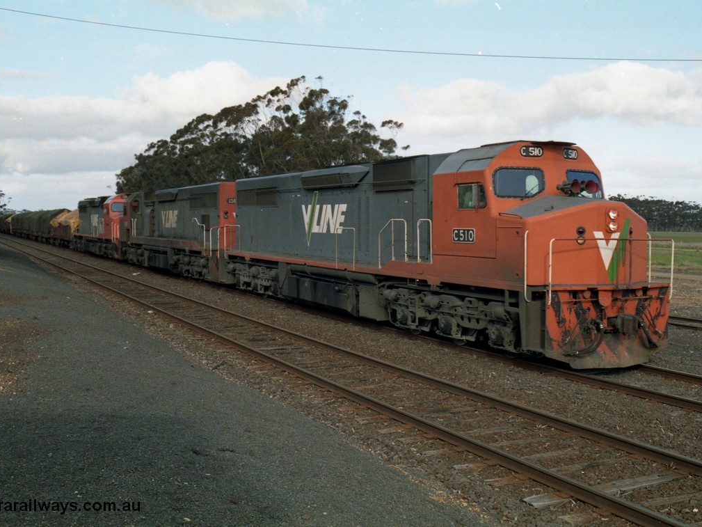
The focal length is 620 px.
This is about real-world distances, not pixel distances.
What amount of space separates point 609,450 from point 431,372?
3520 mm

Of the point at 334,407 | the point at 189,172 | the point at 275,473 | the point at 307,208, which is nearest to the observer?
the point at 275,473

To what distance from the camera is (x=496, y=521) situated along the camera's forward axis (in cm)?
468

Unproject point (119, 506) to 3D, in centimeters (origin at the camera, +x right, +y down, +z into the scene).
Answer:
(-164, 173, 453)

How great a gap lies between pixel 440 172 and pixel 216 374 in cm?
484

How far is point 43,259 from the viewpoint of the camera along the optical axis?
33767 mm

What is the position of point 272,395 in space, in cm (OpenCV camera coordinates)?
(-103, 174, 830)

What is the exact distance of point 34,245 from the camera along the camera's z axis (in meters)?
50.8

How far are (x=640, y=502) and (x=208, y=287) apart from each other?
17.8 m

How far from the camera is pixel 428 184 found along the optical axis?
11.0 m

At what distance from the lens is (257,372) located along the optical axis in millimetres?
9517

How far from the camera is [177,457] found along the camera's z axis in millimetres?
5564

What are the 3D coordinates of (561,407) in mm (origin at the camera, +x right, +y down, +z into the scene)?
(2546, 1745, 7432)

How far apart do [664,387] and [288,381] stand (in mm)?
5228

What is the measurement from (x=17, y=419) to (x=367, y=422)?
140 inches

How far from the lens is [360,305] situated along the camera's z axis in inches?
519

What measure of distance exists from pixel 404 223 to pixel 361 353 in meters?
2.68

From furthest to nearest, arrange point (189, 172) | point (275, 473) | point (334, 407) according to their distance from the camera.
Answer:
1. point (189, 172)
2. point (334, 407)
3. point (275, 473)

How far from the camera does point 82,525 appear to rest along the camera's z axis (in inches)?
167

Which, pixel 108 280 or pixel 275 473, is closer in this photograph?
pixel 275 473

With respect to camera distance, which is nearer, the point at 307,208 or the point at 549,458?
the point at 549,458

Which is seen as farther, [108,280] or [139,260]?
[139,260]

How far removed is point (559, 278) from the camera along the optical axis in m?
8.81
